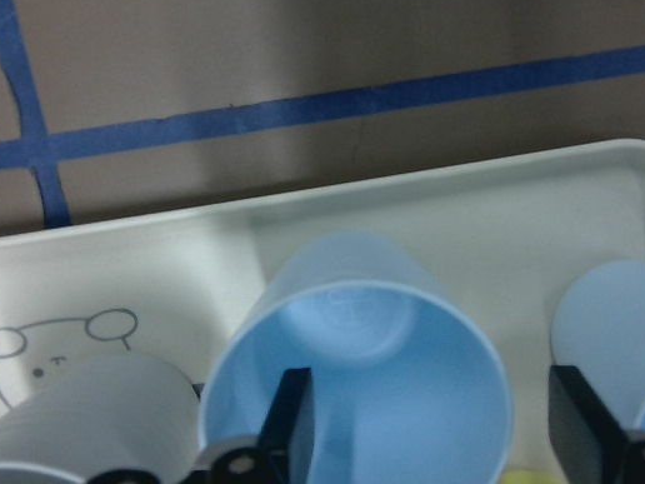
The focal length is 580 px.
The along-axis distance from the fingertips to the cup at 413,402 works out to 0.04 meters.
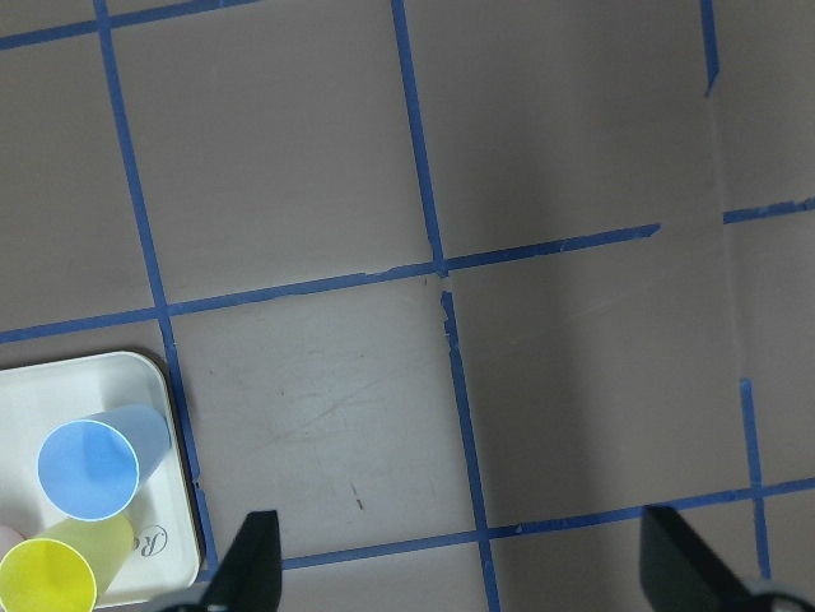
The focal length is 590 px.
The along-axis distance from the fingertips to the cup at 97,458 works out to 0.30 meters.
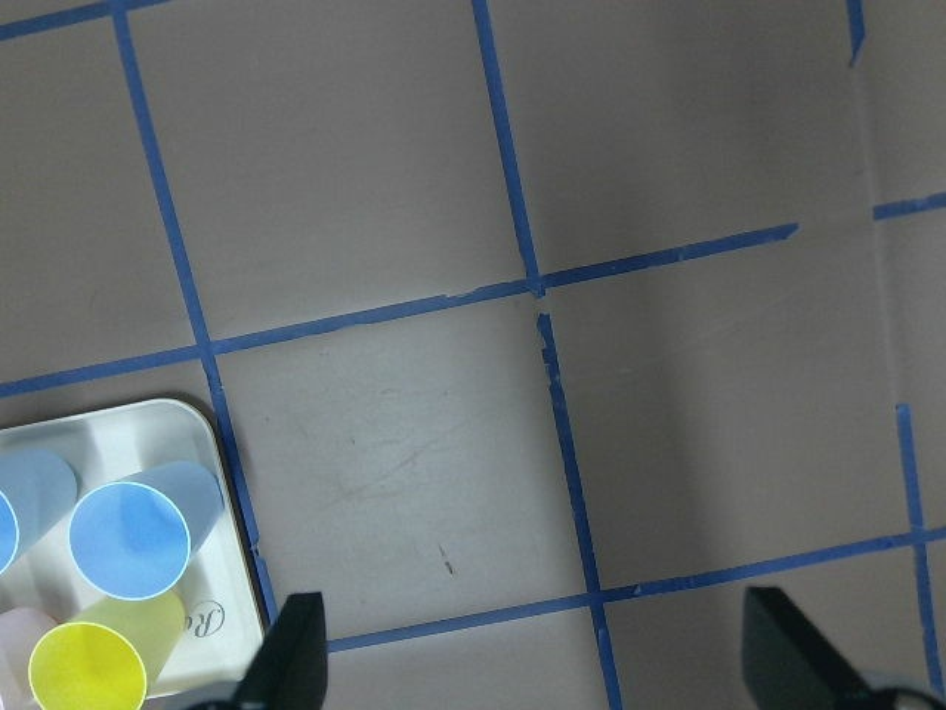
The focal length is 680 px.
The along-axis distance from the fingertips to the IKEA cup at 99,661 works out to 0.26 meters.
